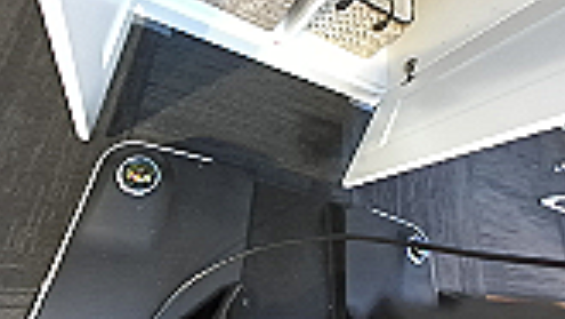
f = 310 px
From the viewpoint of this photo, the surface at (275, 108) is 91.8 centimeters away.
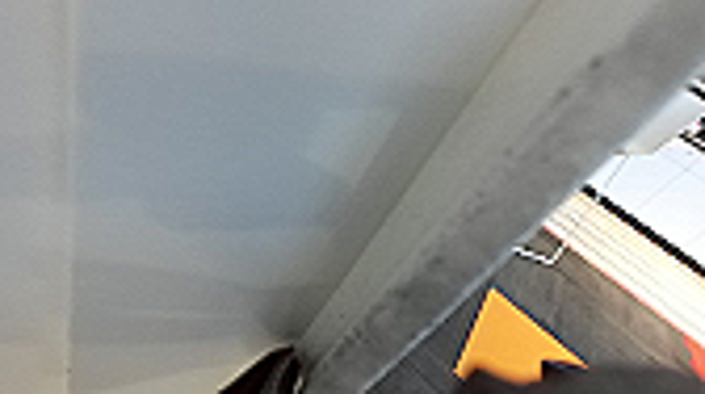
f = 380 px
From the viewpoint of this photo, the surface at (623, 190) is 334.0 centimeters away.
